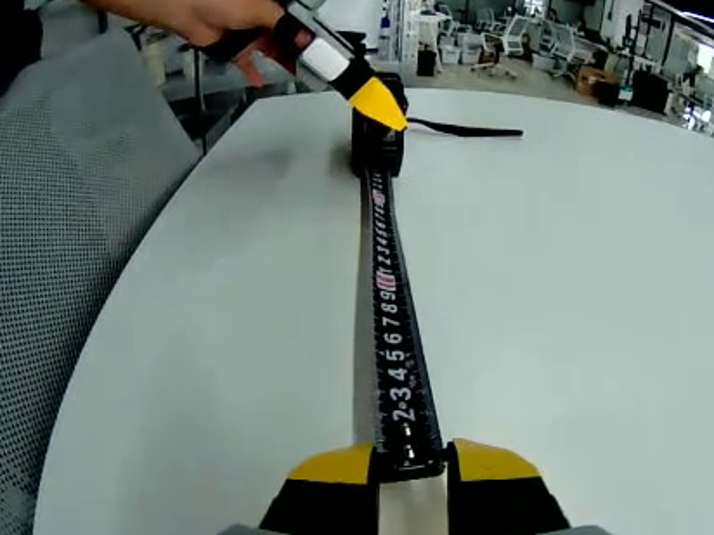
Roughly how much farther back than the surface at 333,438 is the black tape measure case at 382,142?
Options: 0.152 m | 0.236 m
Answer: 0.152 m
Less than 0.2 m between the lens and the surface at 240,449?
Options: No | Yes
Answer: Yes
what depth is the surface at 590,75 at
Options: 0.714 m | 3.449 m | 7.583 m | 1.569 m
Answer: 3.449 m
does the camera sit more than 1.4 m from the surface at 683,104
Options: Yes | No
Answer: Yes
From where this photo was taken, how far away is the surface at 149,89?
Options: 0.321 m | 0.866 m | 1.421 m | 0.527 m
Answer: 0.321 m
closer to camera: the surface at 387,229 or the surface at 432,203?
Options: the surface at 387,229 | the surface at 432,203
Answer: the surface at 387,229
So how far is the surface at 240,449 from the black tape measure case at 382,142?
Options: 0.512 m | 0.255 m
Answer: 0.255 m
